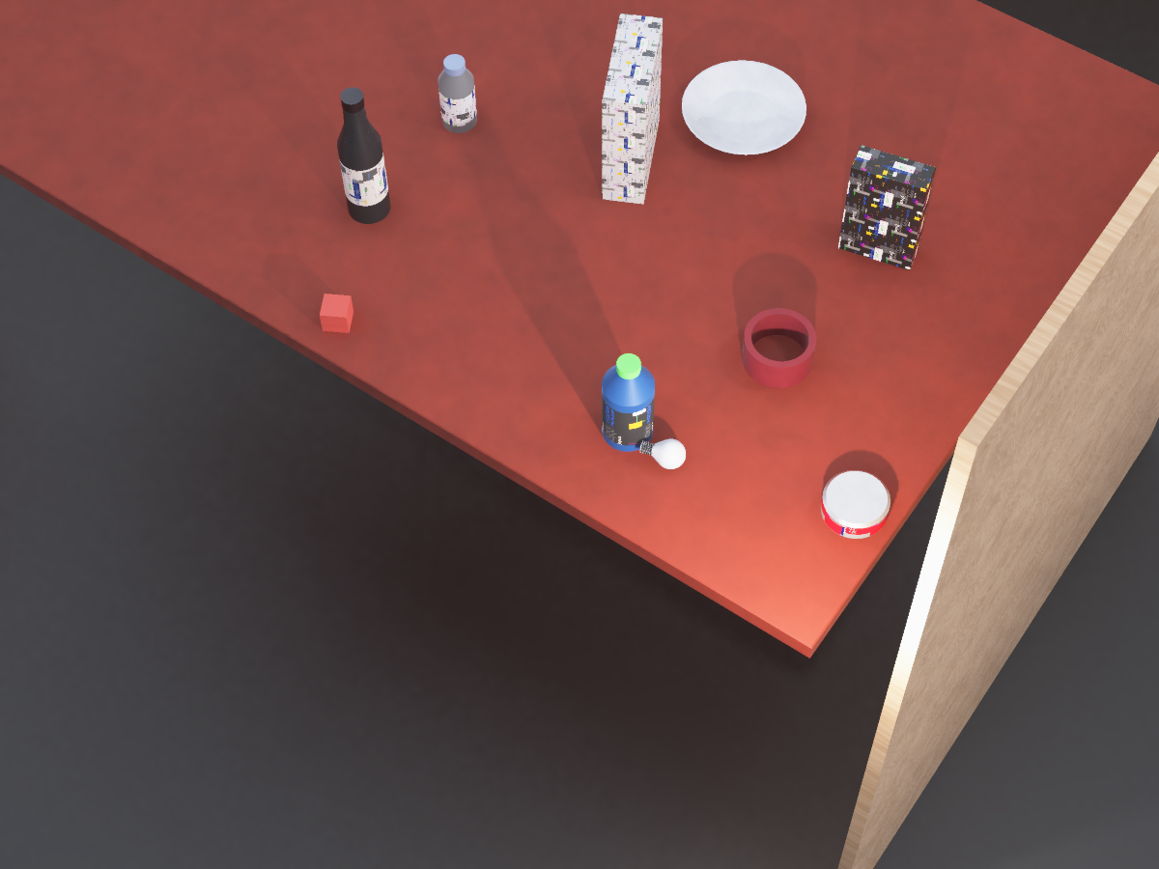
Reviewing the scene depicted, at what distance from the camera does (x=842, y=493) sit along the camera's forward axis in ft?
8.263

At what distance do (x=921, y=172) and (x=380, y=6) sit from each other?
2.961ft

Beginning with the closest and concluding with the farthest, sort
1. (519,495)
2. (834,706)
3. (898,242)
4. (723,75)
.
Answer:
1. (898,242)
2. (723,75)
3. (834,706)
4. (519,495)

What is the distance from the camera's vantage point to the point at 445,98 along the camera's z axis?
283.2 cm

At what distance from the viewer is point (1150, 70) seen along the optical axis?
401.3 cm

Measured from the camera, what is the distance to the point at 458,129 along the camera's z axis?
2.881m

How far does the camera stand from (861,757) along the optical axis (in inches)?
127.32

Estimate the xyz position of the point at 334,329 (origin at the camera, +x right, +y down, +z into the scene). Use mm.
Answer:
(-329, -141, 2698)

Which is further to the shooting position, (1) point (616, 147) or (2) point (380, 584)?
(2) point (380, 584)

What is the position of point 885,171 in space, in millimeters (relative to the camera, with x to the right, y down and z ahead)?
(399, -343, 2617)

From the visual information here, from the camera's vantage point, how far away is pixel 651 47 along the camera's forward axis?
8.828 feet

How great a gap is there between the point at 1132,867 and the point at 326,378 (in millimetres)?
1615

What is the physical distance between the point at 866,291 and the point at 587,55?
576mm

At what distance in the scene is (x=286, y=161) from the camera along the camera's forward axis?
112.67 inches

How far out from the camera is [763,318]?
8.692 feet

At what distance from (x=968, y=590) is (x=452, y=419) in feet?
2.303

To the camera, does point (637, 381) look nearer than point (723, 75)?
Yes
